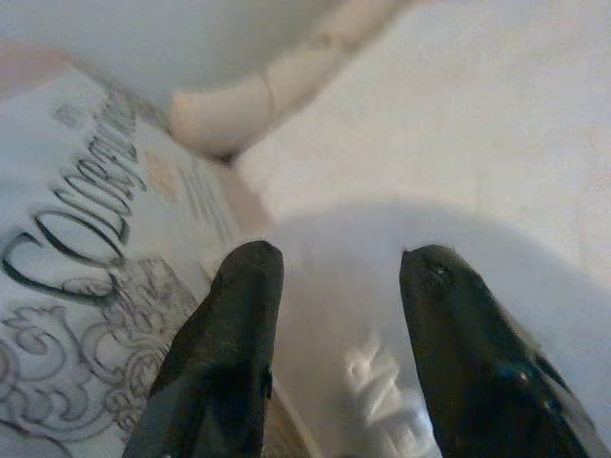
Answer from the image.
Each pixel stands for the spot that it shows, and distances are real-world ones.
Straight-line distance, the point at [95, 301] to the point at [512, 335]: 21.5 centimeters.
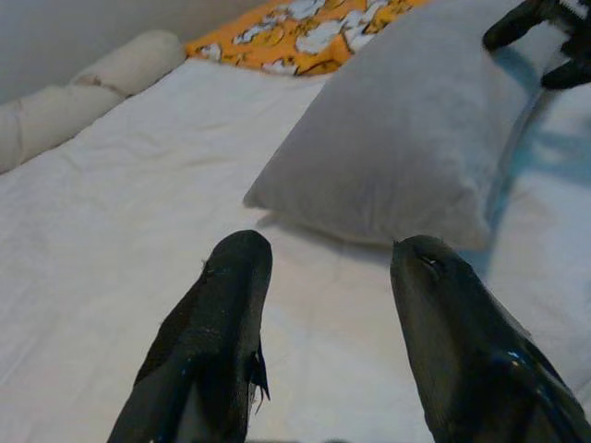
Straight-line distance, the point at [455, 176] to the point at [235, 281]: 24.5 centimeters.
